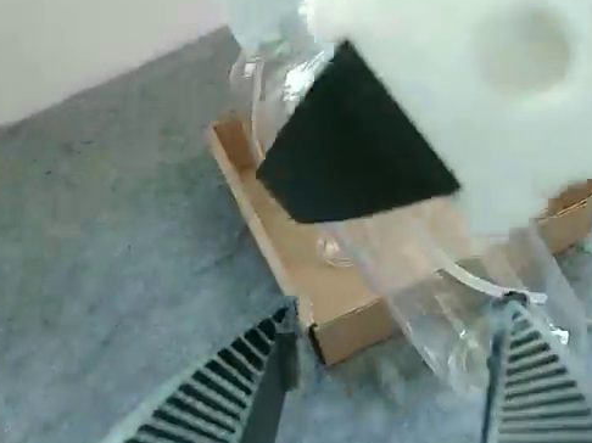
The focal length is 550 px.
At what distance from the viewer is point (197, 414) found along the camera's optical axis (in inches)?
3.76

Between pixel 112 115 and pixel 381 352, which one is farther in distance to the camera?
pixel 112 115

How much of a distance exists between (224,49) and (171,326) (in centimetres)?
23.8

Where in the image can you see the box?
[339, 312]

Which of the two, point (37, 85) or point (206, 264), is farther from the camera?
point (37, 85)

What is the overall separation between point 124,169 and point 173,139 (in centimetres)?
3.8

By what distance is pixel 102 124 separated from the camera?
0.404 metres

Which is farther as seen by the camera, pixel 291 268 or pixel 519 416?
pixel 291 268

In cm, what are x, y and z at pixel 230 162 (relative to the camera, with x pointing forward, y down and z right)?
(33.7, -3.6, -4.0)

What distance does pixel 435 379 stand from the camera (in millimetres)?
245

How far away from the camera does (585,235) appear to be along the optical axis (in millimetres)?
272

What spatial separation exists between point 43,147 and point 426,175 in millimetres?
371

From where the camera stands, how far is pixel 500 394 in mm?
92

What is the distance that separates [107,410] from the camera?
26.5 centimetres

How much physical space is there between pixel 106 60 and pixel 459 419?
366mm

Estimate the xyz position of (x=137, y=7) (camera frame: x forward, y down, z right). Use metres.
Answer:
(0.424, -0.161, -0.119)

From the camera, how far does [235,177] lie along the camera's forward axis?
1.032ft

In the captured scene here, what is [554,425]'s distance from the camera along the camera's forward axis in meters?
0.084
